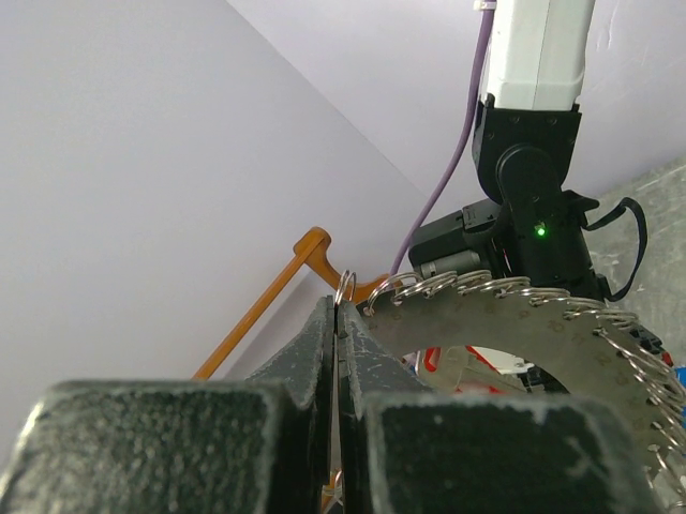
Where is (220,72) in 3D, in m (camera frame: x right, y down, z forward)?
(-0.234, -0.361, 0.801)

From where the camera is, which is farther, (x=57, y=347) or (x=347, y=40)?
(x=347, y=40)

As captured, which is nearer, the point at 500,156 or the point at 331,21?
the point at 500,156

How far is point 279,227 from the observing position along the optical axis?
0.78 m

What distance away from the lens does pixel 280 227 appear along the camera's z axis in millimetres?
778

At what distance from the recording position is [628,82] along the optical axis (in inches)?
23.82

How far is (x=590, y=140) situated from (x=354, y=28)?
46.0 centimetres

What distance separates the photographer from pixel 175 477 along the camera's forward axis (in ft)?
0.10

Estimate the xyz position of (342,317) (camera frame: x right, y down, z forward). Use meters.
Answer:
(0.000, 0.017, 0.127)

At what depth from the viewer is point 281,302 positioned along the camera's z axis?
0.74 meters

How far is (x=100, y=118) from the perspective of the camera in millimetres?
678

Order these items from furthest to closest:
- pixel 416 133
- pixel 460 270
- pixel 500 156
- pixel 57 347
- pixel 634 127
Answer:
pixel 416 133, pixel 634 127, pixel 57 347, pixel 460 270, pixel 500 156

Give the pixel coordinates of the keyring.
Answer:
(489,317)

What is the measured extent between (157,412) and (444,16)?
0.78 m

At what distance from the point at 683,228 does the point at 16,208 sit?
2.885ft

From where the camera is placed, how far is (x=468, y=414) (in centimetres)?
3.4

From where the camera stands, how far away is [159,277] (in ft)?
2.15

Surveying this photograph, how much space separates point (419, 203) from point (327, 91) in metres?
0.32
